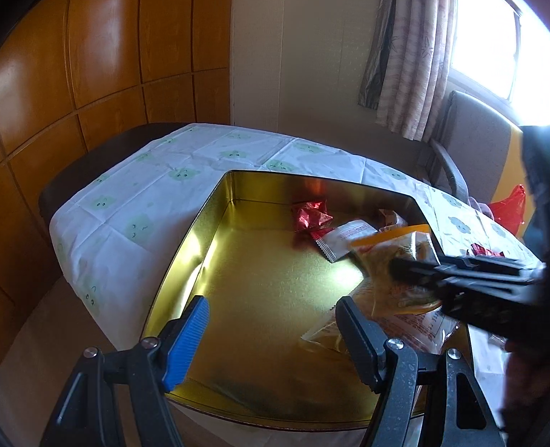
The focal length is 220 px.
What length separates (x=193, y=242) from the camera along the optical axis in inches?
8.56

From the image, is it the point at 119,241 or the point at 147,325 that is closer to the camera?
the point at 147,325

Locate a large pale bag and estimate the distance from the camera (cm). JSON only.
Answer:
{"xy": [417, 323], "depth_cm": 12.8}

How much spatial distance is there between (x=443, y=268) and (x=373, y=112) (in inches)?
52.93

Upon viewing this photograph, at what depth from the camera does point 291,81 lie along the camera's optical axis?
4.128 feet

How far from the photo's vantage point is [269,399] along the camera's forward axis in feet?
0.457

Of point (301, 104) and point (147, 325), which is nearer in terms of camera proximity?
point (147, 325)

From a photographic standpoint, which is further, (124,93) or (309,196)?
(124,93)

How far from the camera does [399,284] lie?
0.463 ft

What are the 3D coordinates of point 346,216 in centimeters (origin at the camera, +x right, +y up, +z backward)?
(10.5, 1.1, -31.3)

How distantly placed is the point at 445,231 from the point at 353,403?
1.117ft

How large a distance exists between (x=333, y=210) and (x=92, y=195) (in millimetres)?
472

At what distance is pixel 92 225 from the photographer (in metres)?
0.276

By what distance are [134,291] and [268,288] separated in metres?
0.154

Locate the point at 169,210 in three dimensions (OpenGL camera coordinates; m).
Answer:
(-0.161, 0.023, -0.312)

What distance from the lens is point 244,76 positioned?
1.369 meters

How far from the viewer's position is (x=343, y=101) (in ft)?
3.881

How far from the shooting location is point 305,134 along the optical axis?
4.743 ft

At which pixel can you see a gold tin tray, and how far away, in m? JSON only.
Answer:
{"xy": [216, 237], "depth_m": 0.273}

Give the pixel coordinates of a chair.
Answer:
(467, 140)
